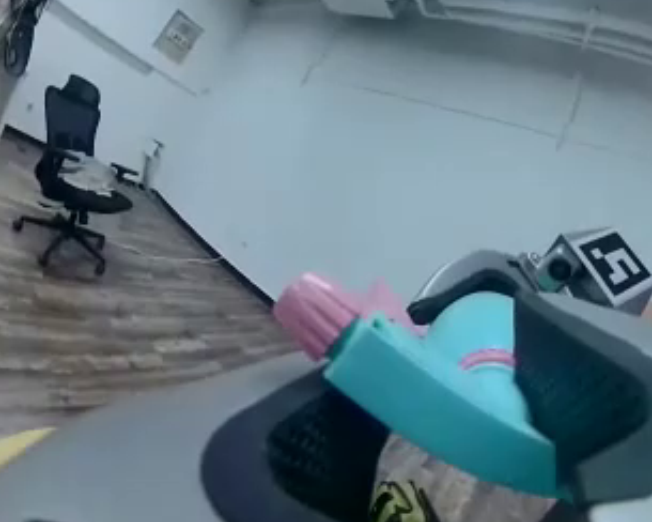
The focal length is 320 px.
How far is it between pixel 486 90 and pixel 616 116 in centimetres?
111.1

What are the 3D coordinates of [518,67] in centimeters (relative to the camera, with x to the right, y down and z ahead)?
(151.1, -154.9, 197.2)

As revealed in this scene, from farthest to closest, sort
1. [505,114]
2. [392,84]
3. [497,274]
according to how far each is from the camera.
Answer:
[392,84], [505,114], [497,274]

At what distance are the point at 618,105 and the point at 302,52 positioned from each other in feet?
11.337

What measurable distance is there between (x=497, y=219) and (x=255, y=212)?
7.924 ft

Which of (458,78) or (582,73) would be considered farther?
(458,78)

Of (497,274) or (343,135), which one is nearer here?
(497,274)

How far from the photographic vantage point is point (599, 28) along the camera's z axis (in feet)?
3.892

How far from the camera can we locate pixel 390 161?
104.41 inches

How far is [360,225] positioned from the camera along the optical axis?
9.163ft

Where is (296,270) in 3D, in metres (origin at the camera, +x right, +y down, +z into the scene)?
(-0.271, 0.088, 3.171)

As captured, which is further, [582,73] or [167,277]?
[167,277]

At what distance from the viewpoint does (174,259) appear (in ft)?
10.699

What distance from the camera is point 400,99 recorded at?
262.0cm

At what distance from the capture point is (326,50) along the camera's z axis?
3206 millimetres

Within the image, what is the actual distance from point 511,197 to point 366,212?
4.001 feet

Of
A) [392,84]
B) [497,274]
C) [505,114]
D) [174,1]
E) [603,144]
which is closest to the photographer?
[497,274]

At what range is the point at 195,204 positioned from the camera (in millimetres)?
4135

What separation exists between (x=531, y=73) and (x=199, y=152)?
4.018m

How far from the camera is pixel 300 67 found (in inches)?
133.90

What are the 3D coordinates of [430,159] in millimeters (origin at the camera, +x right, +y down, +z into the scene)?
(818, -802, 2436)

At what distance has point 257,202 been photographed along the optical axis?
3.526 m

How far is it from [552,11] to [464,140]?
1216 mm
